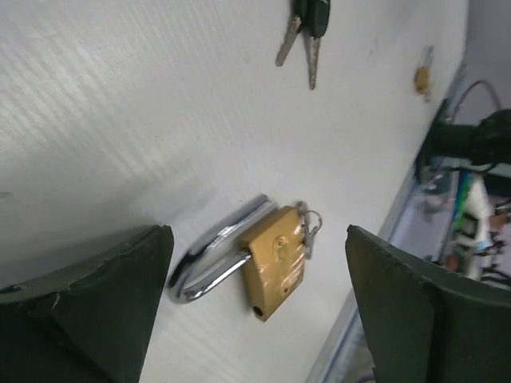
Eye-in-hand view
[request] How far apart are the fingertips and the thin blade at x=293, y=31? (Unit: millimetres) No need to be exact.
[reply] 133 mm
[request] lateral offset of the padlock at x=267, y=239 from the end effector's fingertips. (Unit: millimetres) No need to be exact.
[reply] 7 mm right
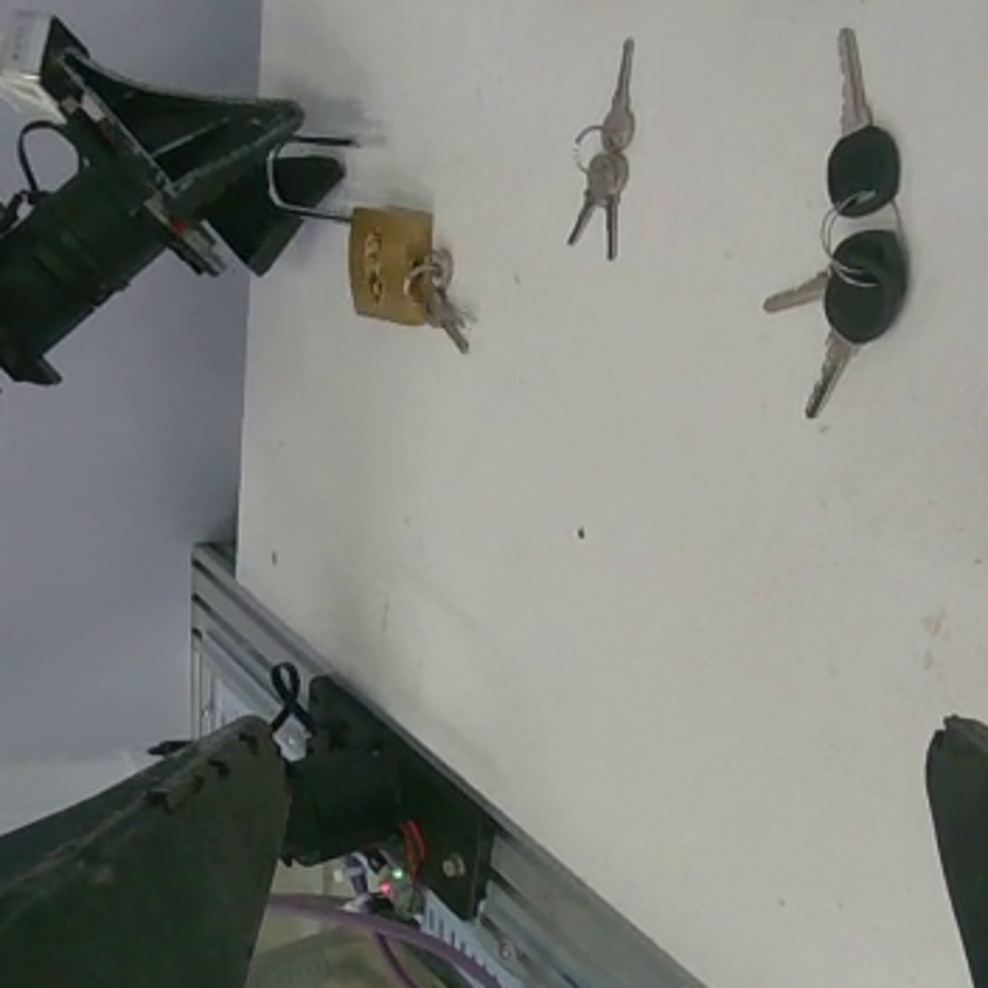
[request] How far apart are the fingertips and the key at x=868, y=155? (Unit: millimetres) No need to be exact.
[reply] 286 mm
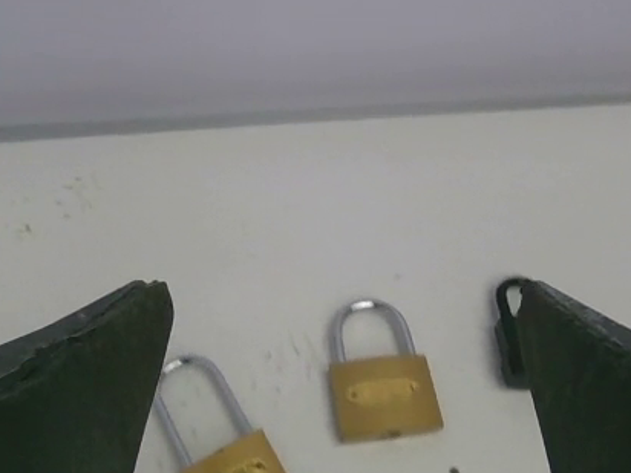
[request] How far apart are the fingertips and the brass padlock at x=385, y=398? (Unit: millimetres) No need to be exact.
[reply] 255 mm
